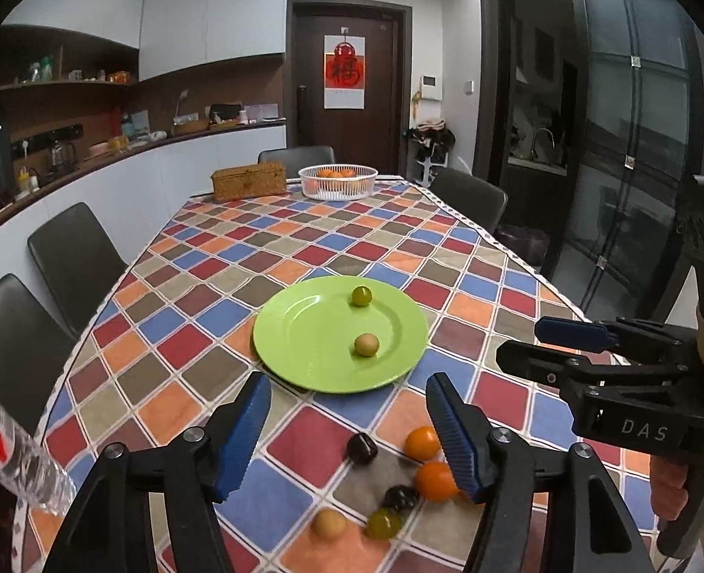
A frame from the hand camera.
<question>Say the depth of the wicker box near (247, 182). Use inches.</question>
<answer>35.8 inches</answer>
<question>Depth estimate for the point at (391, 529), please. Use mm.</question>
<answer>165 millimeters</answer>
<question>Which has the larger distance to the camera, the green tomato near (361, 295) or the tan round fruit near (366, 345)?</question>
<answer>the green tomato</answer>
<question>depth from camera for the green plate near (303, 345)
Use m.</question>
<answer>0.357 meters</answer>
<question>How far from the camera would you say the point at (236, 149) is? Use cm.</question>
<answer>172.9 centimeters</answer>
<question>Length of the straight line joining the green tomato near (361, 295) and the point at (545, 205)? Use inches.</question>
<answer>96.8 inches</answer>
